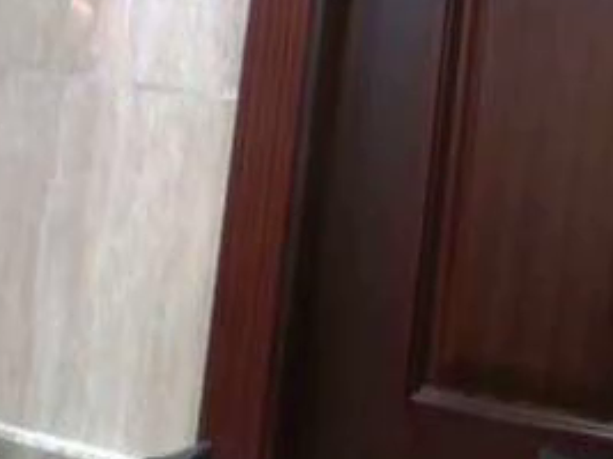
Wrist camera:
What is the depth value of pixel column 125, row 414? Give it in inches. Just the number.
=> 30.4
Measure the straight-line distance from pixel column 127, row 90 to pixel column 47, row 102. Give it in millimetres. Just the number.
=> 93
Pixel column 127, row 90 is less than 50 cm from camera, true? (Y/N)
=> N
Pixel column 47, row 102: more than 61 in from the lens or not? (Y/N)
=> N
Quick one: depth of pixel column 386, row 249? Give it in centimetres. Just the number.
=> 83.9
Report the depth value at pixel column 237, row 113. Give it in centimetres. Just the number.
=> 75.9
